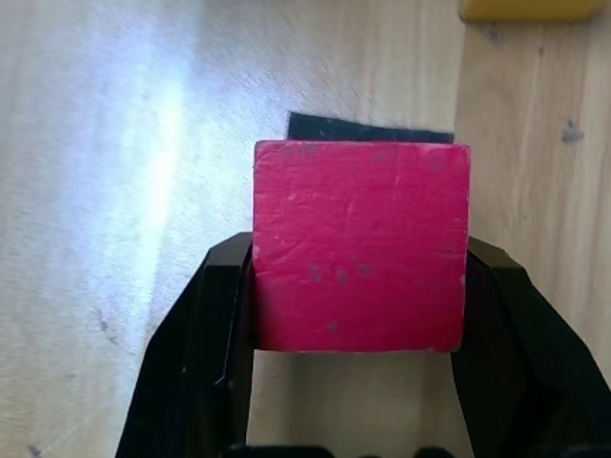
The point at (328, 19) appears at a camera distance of 0.168 meters.
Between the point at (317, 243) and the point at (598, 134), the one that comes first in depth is the point at (317, 243).
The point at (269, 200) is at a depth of 0.109 meters.
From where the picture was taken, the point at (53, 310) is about 0.157 meters away.
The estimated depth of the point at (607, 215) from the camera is 0.162 meters.
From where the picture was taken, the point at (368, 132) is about 0.164 meters away.
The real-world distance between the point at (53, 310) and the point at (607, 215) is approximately 0.162 meters.
